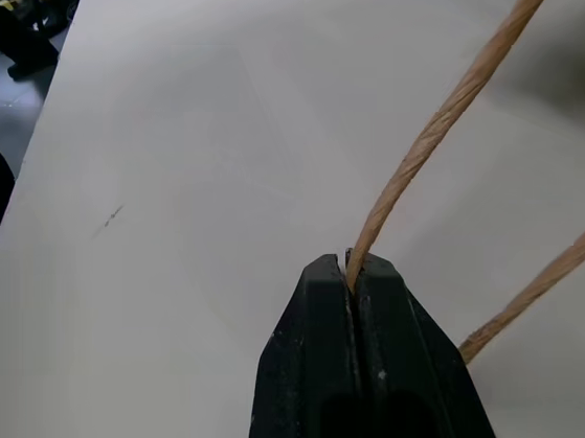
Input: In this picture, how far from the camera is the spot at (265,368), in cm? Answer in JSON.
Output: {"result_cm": 6.7}
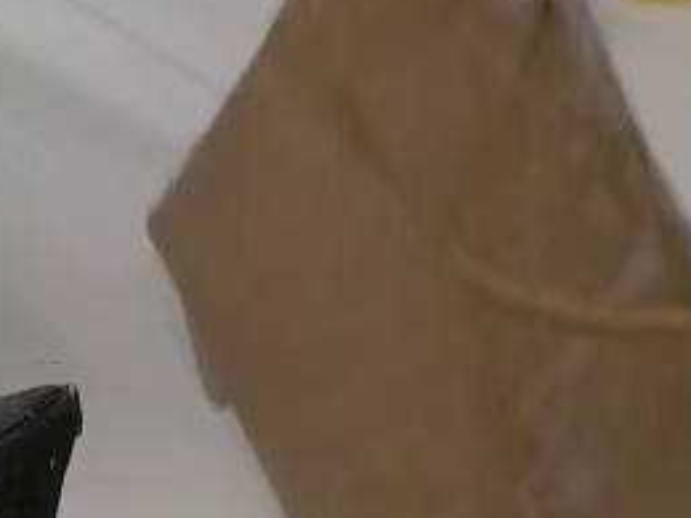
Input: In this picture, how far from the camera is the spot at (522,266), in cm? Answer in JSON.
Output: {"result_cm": 18.6}
